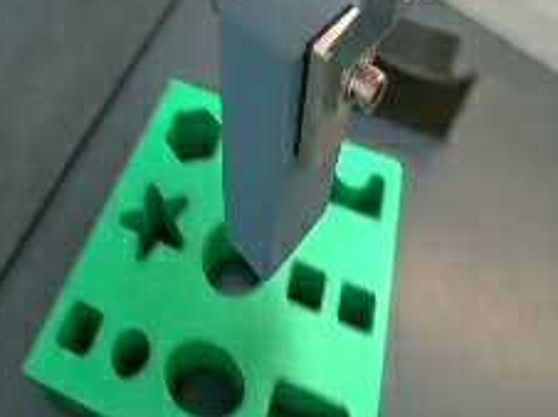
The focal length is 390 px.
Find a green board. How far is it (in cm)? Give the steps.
Pixel: (156, 319)
Edges: (100, 219), (381, 360)
Span in the image = sqrt((381 - 100)**2 + (360 - 219)**2) = 314 px
Actual span ~ 22.7 cm
Distance = focal length * actual span / span in the image = 390 * 22.7 / 314 = 28.2 cm
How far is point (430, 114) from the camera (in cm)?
42.0
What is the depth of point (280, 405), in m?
0.291
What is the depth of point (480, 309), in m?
0.343
